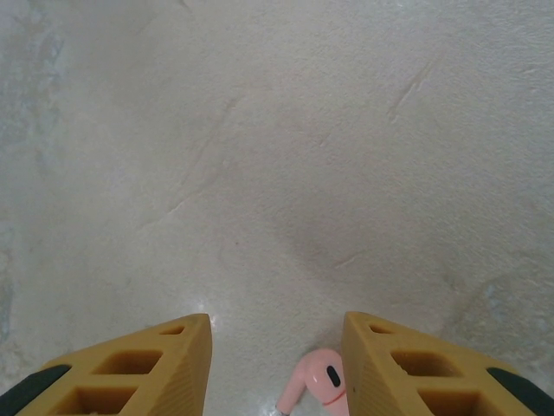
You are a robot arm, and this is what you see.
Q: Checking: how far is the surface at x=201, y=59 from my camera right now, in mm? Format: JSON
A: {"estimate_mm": 170}
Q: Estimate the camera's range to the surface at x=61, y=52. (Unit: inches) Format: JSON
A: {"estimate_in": 9}
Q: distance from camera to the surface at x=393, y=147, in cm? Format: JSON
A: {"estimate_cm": 12}
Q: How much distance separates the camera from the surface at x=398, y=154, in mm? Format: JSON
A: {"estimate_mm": 123}
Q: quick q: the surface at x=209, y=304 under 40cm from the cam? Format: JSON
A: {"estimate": true}
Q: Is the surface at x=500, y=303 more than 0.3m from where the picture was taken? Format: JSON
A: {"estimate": false}
